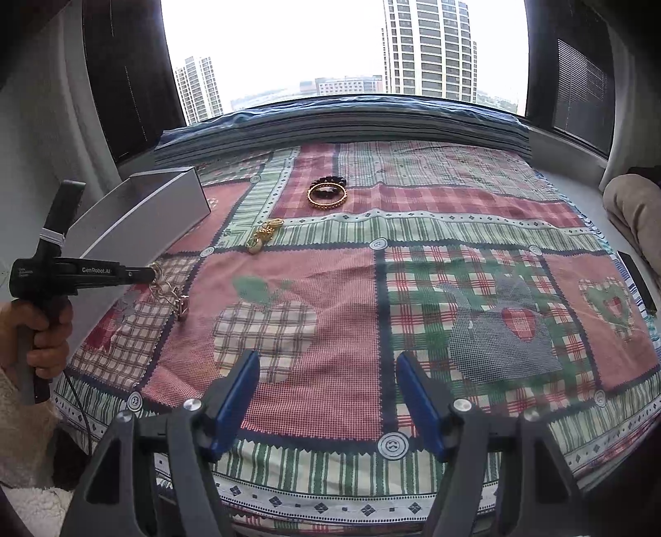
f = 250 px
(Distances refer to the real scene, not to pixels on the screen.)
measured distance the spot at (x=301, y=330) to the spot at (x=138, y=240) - 30.5 centimetres.
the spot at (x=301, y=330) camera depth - 24.1 centimetres.
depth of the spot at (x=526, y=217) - 32.8 centimetres.
